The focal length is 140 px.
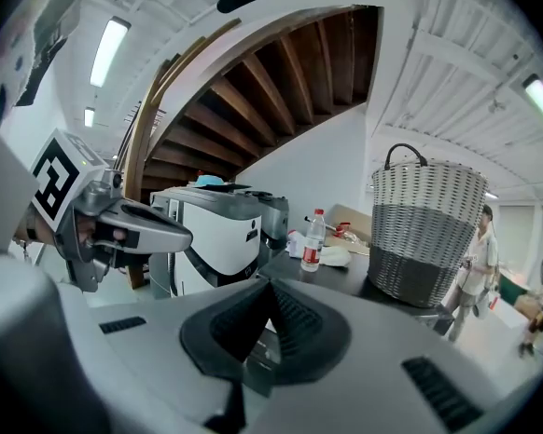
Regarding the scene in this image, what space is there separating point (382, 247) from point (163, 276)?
1071mm

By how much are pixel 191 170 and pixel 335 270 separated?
189.5 centimetres

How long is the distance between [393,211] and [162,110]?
6.073 ft

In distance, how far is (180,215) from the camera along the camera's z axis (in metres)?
0.617

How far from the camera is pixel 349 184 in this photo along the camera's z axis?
159.0 cm

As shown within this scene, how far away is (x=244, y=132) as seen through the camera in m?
1.438

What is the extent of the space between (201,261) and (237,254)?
178 mm

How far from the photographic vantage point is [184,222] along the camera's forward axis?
24.12 inches

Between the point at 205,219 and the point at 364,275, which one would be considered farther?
the point at 205,219

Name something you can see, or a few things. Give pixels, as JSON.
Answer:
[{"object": "basket", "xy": [424, 227]}]

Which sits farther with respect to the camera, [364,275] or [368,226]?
[368,226]

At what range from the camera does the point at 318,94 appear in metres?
1.144

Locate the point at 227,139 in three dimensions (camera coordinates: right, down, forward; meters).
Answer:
(-0.454, -0.795, 1.282)

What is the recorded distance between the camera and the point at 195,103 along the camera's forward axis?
0.817 metres

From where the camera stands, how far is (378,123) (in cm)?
145.9

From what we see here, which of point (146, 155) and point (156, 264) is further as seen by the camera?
point (146, 155)

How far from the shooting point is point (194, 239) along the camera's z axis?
0.611 metres

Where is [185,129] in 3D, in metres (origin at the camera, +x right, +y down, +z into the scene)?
(-0.781, -0.782, 1.017)
